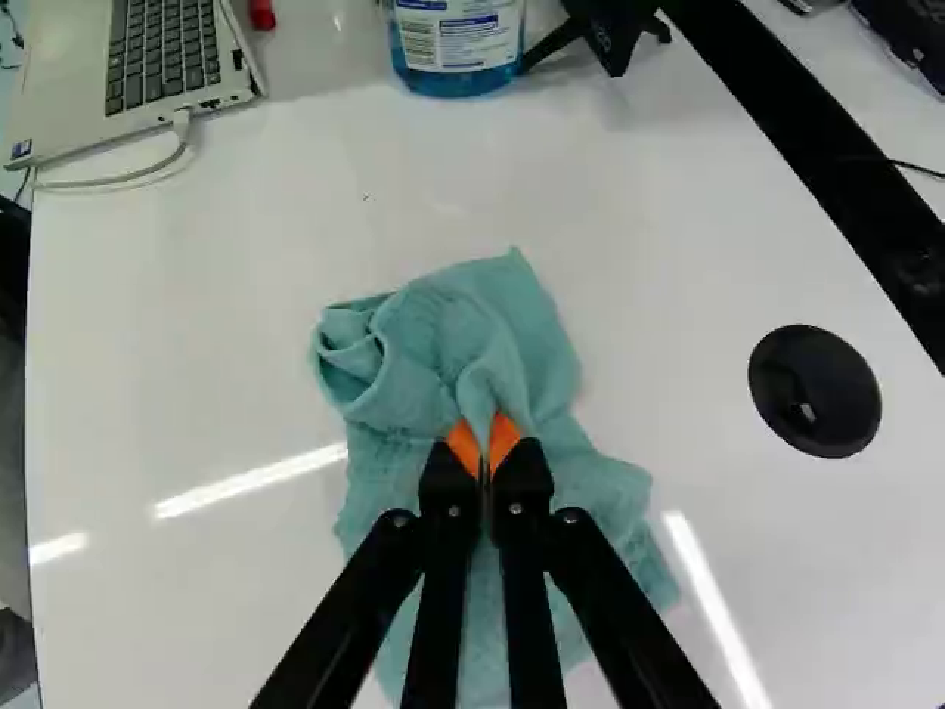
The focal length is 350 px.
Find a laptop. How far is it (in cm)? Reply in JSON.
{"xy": [163, 50], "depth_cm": 30.3}
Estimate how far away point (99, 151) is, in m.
0.282
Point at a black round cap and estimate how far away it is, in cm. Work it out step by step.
Location: (812, 392)
Opposite edges: (763, 338), (868, 444)
Apparent span = sqrt((868 - 763)^2 + (444 - 338)^2) = 149 px
Real span: about 9.1 cm
Depth = focal length * real span / apparent span = 350 * 9.1 / 149 = 21.4 cm
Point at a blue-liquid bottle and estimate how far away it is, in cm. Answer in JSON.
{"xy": [456, 45], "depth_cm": 26.5}
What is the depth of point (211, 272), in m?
0.251
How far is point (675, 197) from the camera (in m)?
0.275
